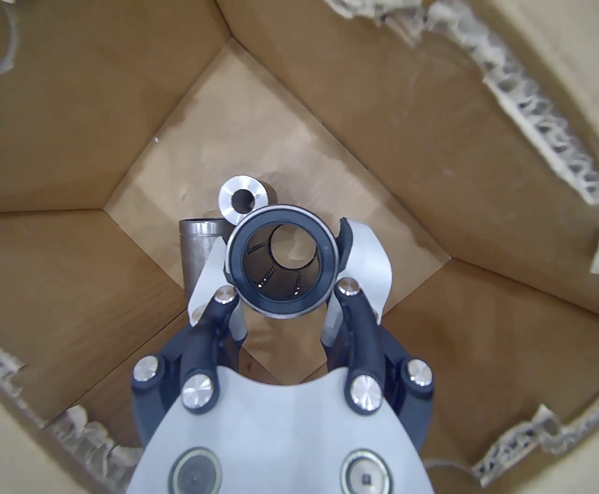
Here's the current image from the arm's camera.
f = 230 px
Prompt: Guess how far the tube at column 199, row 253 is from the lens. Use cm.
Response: 17.4 cm

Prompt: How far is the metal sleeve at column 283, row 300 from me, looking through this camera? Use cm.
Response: 9.5 cm

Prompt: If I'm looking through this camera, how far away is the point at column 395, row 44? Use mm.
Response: 70 mm

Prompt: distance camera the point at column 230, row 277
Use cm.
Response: 9.6 cm

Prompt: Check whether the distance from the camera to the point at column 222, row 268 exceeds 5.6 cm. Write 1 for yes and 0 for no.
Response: 1

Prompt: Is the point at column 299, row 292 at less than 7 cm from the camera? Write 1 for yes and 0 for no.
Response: 0

